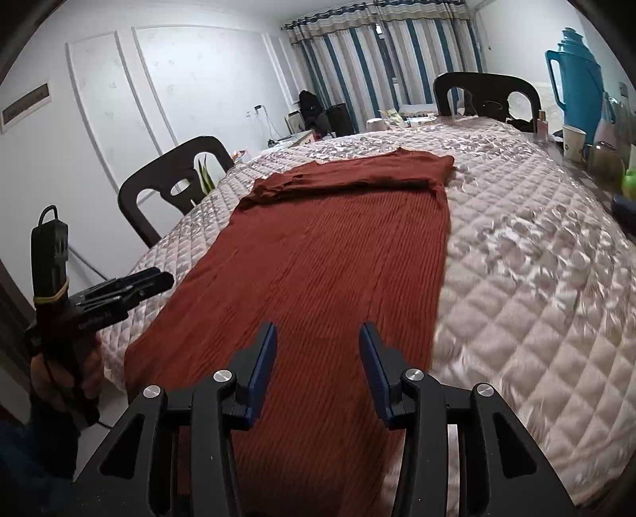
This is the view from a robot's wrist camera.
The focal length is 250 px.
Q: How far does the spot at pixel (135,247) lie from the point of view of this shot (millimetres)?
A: Close to 1278 millimetres.
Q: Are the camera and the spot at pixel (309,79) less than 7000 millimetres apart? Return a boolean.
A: True
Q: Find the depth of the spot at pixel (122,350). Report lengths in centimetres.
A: I'd estimate 23.5 centimetres.
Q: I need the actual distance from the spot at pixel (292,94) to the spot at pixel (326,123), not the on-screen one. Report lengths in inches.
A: That's roughly 30.2 inches.
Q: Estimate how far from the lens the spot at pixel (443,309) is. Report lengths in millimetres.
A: I'd estimate 165 millimetres.
